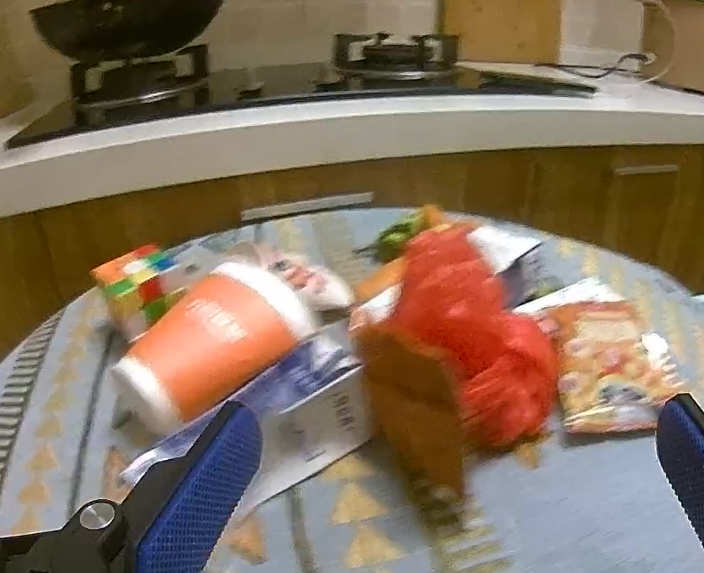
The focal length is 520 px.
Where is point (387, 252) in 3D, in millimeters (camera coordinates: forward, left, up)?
(437, -30, 29)

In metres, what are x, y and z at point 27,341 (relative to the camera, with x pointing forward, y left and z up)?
(0.374, 0.274, -0.047)

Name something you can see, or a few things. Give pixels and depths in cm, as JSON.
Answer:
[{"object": "orange paper cup", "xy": [215, 347], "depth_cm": 27.9}, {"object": "snack packet", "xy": [610, 364], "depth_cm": 28.2}]

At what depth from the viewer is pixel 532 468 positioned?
0.25m

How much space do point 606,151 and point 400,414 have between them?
55.9 centimetres

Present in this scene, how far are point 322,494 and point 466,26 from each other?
1063 mm

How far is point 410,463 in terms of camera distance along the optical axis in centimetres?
25.4

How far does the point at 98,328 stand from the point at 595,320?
14.46 inches

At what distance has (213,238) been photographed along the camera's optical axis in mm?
505

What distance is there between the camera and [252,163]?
49.4 cm

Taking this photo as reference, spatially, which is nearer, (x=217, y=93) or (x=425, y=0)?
(x=217, y=93)

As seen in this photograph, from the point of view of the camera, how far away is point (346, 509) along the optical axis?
0.24 metres

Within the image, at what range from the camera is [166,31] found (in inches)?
24.47

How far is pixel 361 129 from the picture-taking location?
0.51 meters

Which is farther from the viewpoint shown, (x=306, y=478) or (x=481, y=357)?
(x=306, y=478)

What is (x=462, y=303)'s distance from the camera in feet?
0.75

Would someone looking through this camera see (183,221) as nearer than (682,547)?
No

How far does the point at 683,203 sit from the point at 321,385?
2.477 ft
